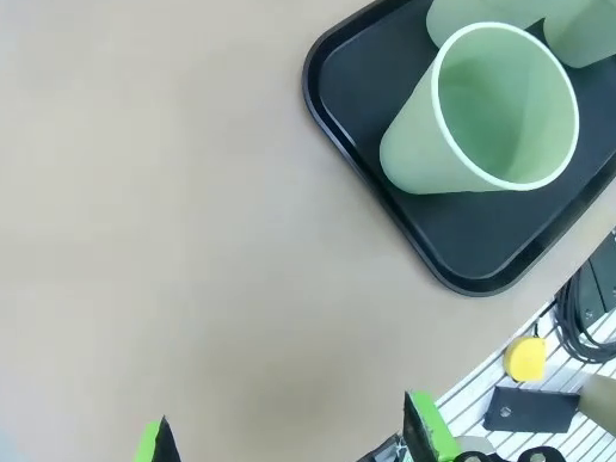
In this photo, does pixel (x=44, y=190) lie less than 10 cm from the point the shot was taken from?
Nope

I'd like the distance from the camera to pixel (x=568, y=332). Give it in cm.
50.4 cm

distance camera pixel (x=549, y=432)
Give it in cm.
50.2 cm

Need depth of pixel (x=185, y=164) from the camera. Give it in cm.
32.3 cm

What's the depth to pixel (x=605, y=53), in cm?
29.9 cm

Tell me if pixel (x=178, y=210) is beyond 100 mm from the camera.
Yep

